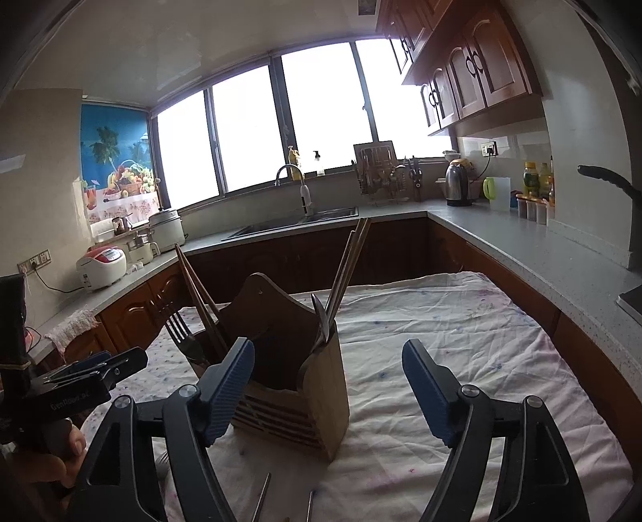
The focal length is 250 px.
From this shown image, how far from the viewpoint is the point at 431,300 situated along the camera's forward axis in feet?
1.419

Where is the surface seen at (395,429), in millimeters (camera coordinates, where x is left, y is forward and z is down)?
(-74, 216, 163)

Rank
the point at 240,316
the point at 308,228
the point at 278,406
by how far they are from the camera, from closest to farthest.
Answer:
the point at 278,406 < the point at 240,316 < the point at 308,228

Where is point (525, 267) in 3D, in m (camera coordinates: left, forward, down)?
(-0.395, 0.371, -0.014)

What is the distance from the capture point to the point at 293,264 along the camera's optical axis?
1.250 m

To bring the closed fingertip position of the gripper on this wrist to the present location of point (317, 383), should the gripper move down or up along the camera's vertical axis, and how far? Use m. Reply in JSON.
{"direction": "down", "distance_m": 0.043}

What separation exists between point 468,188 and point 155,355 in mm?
1349

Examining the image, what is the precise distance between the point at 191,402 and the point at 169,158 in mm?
2365

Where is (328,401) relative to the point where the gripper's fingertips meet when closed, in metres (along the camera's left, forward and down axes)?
(-0.001, 0.056, 0.068)

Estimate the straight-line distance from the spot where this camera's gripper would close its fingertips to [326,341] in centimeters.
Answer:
5.6

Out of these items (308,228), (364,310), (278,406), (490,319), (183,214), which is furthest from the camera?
(183,214)

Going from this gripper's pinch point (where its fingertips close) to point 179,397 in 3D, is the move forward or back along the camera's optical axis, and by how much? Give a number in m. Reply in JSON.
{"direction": "back", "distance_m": 0.066}

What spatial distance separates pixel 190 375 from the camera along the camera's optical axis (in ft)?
1.122

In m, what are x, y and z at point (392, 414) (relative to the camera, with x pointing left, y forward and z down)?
(-0.074, 0.236, 0.154)

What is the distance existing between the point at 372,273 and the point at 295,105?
4.415 ft

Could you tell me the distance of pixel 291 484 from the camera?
172mm

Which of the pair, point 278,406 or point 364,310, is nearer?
point 278,406

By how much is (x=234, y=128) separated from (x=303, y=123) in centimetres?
55.1

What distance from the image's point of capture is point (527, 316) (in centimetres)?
31.2

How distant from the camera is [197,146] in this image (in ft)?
5.403

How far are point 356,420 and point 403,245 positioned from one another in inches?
39.53

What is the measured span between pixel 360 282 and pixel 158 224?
1.364 meters

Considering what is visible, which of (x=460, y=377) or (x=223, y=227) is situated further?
(x=223, y=227)

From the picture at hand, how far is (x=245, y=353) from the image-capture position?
0.323 ft

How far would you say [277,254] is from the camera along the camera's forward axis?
123.9 cm

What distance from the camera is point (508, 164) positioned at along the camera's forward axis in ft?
3.098

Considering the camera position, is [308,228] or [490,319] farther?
[308,228]
